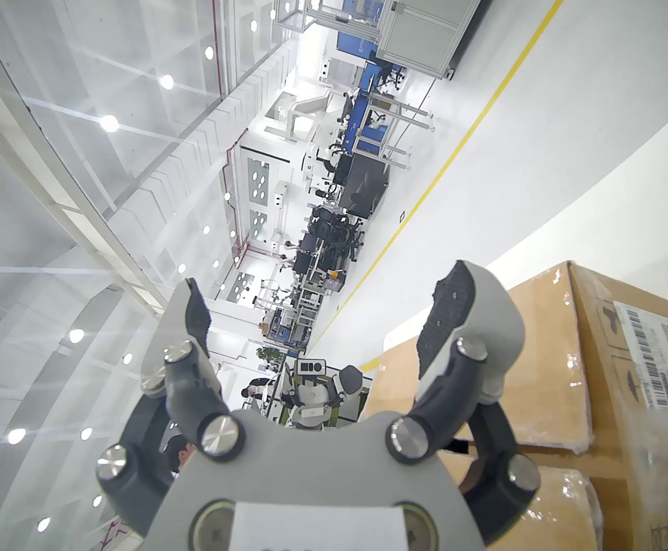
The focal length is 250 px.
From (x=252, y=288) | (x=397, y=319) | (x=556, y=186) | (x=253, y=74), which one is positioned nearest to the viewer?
(x=556, y=186)

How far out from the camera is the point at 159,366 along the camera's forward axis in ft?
0.268

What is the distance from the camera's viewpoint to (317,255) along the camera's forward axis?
4883 mm

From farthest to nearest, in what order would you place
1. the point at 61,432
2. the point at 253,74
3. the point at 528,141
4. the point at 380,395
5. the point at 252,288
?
the point at 252,288 > the point at 253,74 > the point at 61,432 > the point at 528,141 > the point at 380,395

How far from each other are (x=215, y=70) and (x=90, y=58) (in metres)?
2.044

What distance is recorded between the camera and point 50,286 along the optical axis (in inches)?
110.39

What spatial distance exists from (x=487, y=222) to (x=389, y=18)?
2557 mm

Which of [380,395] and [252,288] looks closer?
[380,395]

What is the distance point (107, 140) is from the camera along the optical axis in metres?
2.732

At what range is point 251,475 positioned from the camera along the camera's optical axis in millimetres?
50

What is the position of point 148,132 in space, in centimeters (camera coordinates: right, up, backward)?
(-232.4, 180.2, -318.8)

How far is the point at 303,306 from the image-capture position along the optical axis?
18.061 feet

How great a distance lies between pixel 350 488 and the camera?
0.157ft

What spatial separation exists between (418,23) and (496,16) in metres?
0.762

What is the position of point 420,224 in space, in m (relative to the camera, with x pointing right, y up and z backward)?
(0.924, 0.415, -2.356)

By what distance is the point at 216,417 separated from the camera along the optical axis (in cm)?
6.2

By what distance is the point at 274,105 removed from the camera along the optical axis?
5.428m

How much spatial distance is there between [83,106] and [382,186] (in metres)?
3.849

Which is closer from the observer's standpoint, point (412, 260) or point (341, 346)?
point (412, 260)

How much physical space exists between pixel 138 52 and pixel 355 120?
8.905ft

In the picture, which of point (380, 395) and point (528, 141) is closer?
point (380, 395)

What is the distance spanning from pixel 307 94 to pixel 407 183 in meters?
3.784

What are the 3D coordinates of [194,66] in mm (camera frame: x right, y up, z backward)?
(-1877, 2955, -3456)
